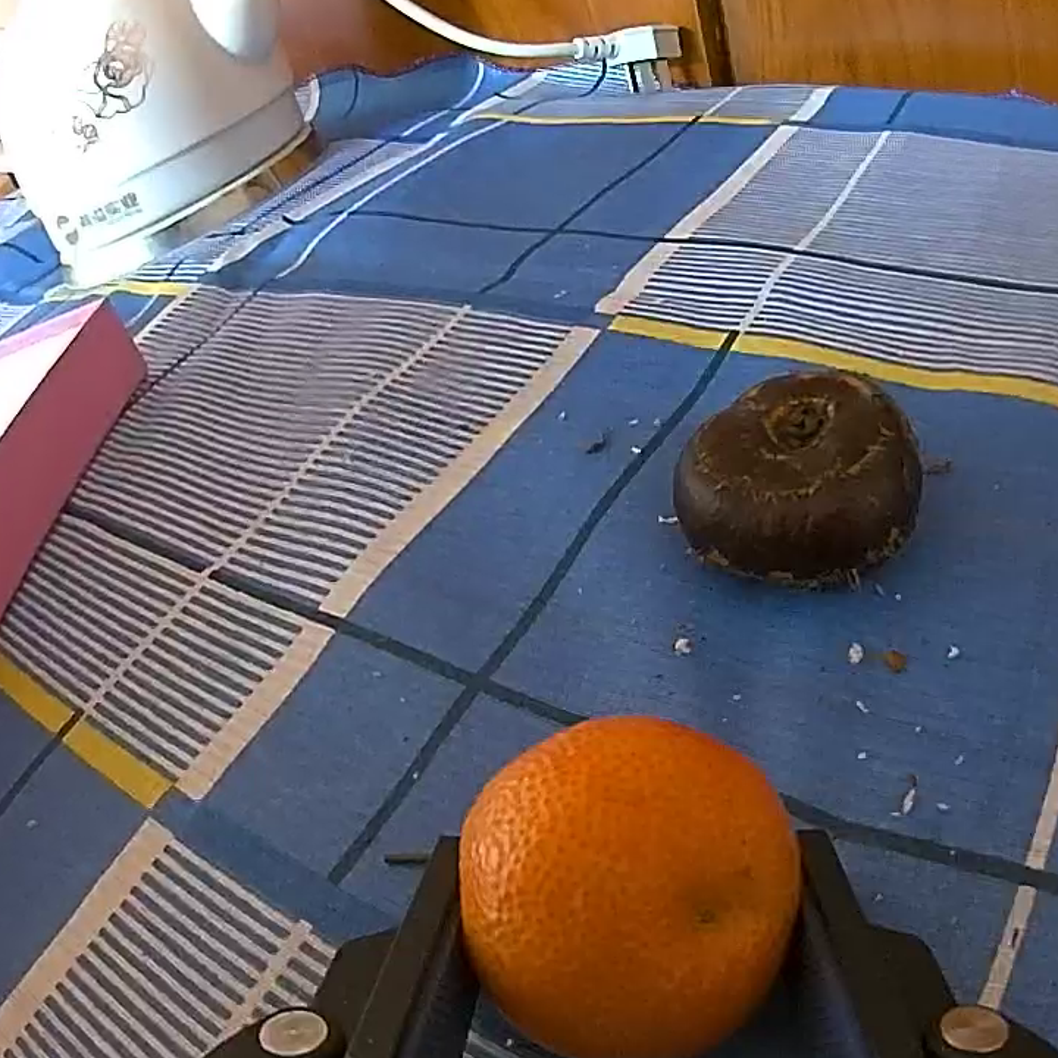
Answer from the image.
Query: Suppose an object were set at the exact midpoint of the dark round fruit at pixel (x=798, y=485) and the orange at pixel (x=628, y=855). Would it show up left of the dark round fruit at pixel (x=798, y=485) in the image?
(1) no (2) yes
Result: (2) yes
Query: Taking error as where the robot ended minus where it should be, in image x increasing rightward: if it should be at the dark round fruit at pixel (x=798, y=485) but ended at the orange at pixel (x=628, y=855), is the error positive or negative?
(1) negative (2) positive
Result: (1) negative
